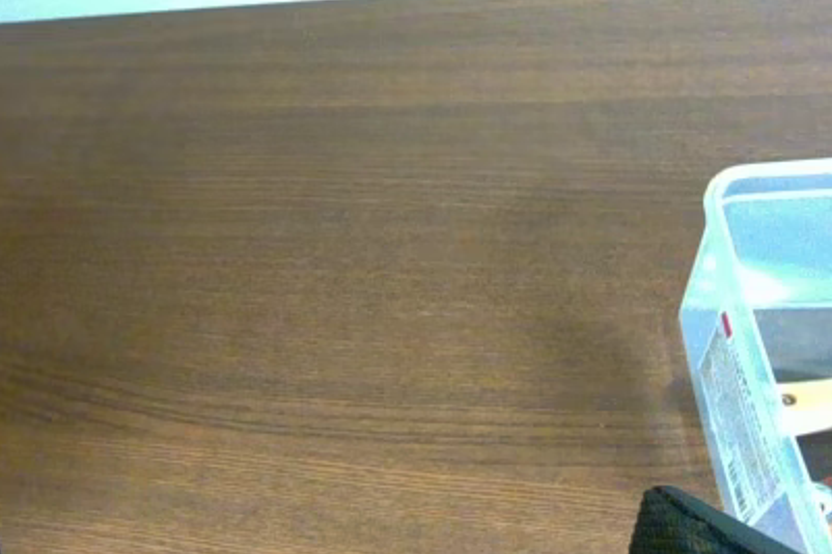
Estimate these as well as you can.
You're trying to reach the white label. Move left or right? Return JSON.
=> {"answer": "right"}
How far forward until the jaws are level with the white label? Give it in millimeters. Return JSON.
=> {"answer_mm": 145}
